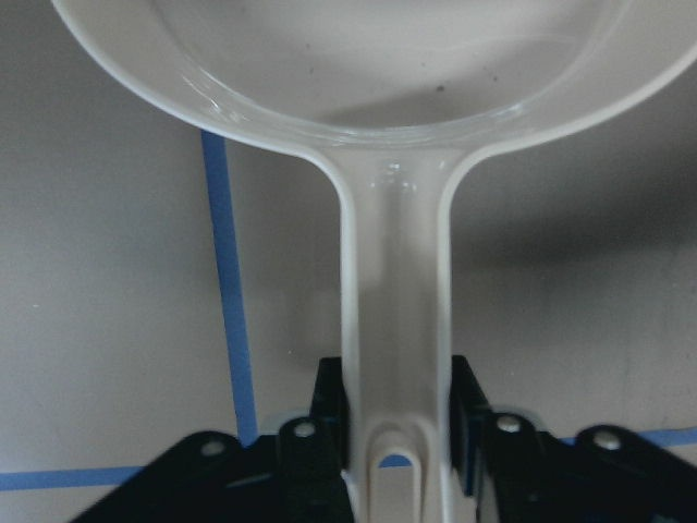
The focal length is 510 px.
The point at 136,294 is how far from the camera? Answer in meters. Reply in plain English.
In this image, the depth of the point at 136,294 is roughly 0.234 m.
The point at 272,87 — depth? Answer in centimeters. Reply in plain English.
Measured from the camera, the point at 272,87 is 18.8 cm away.
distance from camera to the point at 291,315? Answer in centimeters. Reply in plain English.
The point at 291,315 is at a depth of 23.8 cm.
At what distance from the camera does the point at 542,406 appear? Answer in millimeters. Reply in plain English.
The range from the camera to the point at 542,406 is 250 mm.
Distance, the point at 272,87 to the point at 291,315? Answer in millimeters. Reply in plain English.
The direct distance between the point at 272,87 and the point at 291,315 works out to 102 mm.
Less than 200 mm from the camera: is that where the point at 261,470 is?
Yes
